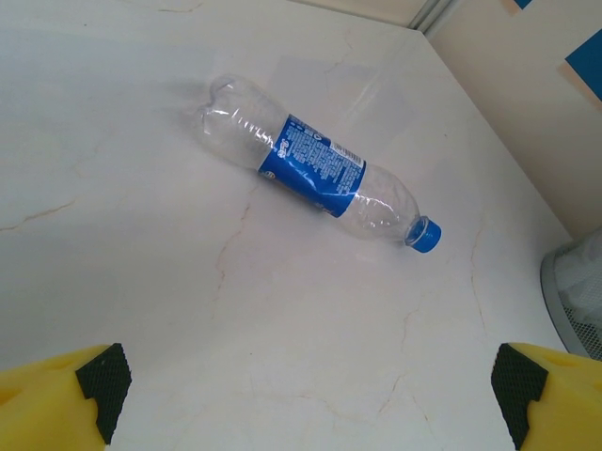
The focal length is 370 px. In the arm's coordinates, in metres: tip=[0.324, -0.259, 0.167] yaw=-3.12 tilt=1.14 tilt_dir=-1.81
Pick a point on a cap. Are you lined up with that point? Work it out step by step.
Cap: at (427, 232)
Going straight down, the gripper lands at: (177, 429)
Error right in the image ≈ 0.178 m
Error up in the image ≈ 0.158 m
Image right, in the arm's axes = (cos(yaw), sin(yaw)) = (cos(-3.12), sin(-3.12)) = (-1.000, -0.022)
Image up, in the arm's axes = (-sin(yaw), cos(yaw)) = (0.022, -1.000)
Move = error right × image right + error up × image up = 0.178 × (-1.000, -0.022) + 0.158 × (0.022, -1.000) = (-0.175, -0.162) m
Target = tip + move = (0.324, -0.259) + (-0.175, -0.162) = (0.149, -0.421) m
Distance to move = √((-0.175)² + (-0.162)²) = 0.238 m
Lined up (within 0.02 m)? 0.238 ≥ 0.02, so no
